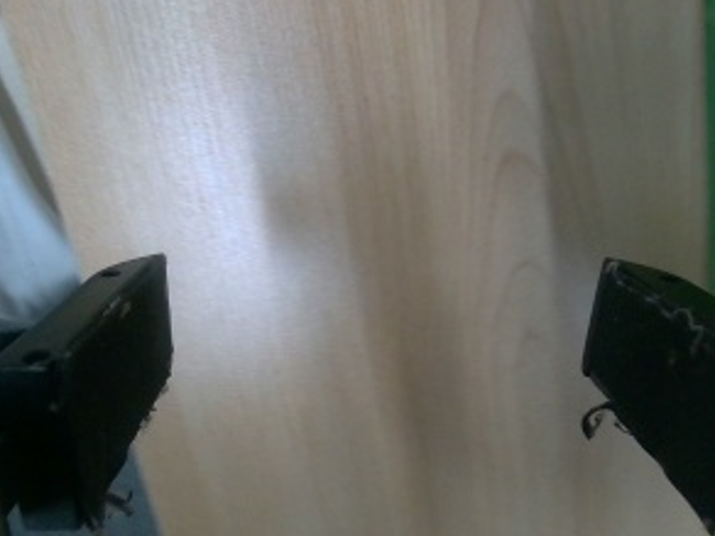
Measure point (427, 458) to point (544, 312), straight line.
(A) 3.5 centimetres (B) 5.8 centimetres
(B) 5.8 centimetres
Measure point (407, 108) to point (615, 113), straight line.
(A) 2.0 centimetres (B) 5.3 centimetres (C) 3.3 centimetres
(B) 5.3 centimetres
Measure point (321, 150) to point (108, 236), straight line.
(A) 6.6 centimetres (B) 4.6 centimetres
(A) 6.6 centimetres
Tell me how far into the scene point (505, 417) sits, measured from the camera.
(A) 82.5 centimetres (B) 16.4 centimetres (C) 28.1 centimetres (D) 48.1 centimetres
(B) 16.4 centimetres
